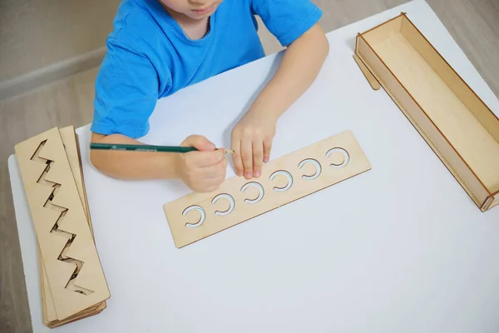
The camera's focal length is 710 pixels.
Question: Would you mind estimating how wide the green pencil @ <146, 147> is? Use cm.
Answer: 0.6

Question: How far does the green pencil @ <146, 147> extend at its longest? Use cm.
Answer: 17.0

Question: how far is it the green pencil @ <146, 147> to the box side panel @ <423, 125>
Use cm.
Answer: 35.0

